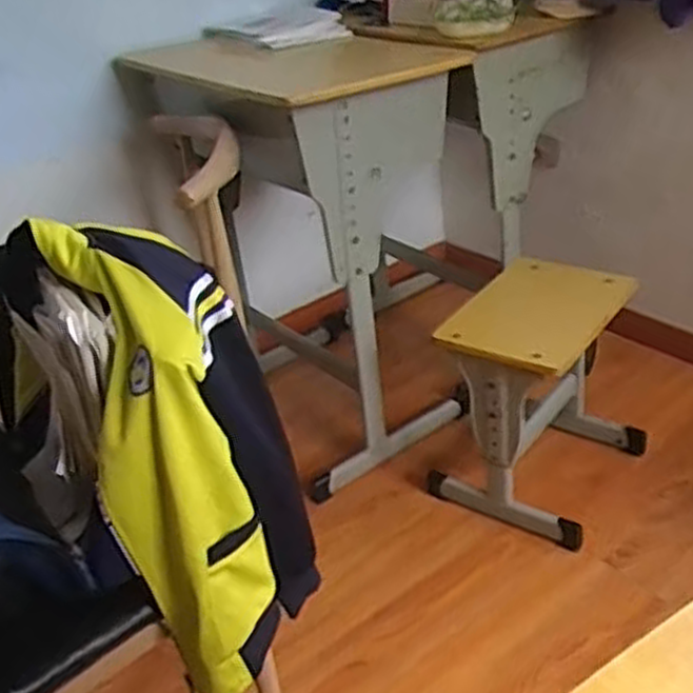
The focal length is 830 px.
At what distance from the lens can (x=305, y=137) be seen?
4.167 ft

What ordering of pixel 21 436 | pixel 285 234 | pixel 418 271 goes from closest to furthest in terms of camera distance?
pixel 21 436, pixel 285 234, pixel 418 271

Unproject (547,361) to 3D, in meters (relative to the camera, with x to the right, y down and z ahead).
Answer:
(0.308, 0.023, 1.271)

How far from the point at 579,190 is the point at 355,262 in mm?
622

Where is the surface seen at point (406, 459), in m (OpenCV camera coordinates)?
(0.122, 0.231, 1.703)

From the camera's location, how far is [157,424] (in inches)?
31.42

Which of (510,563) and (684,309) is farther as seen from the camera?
(684,309)

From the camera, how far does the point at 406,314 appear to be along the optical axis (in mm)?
2117

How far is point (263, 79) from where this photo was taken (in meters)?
1.498

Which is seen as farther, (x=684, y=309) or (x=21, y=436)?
(x=684, y=309)

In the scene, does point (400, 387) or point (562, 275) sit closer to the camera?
point (562, 275)

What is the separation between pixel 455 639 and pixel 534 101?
98.6cm

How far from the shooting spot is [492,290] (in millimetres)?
1489

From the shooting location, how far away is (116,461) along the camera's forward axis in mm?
811

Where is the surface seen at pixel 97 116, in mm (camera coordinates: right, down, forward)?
(-602, -557, 2023)

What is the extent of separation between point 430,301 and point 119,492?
142.7cm

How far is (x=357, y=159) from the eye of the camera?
1.343m

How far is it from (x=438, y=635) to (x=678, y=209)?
3.201ft

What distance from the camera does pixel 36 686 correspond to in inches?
33.56

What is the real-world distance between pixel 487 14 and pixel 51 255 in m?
0.923

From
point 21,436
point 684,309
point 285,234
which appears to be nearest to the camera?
point 21,436

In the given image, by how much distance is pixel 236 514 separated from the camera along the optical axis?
2.935 ft

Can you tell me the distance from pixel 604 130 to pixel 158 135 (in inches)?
34.85
